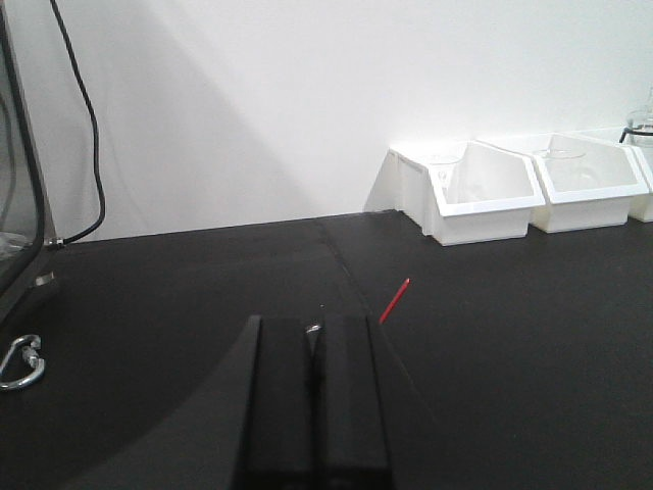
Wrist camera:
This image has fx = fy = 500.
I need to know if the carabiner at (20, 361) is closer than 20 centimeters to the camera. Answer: no
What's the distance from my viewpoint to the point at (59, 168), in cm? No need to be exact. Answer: 80 centimeters
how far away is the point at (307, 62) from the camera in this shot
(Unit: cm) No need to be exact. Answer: 82 centimeters
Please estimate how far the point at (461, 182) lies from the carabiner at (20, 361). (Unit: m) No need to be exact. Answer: 0.69 meters
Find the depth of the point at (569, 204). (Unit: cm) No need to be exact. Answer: 73 centimeters
